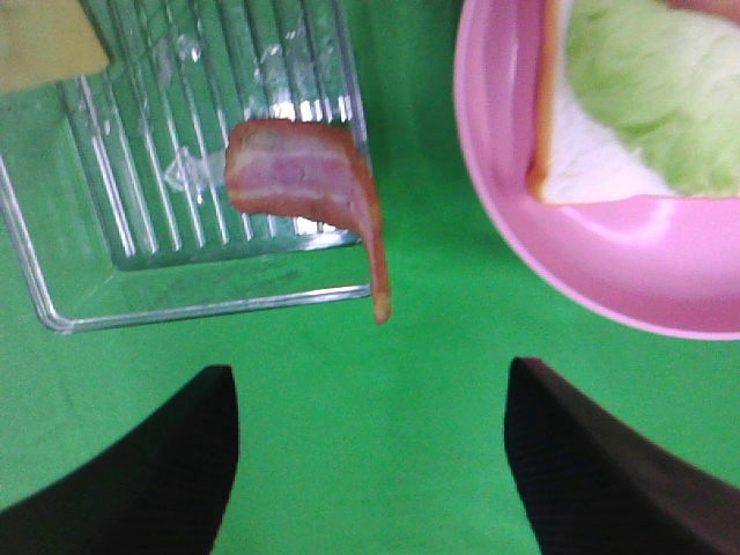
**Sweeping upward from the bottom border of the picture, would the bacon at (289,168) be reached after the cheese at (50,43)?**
no

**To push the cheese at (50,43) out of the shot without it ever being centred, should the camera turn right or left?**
right

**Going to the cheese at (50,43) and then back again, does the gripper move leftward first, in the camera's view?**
yes

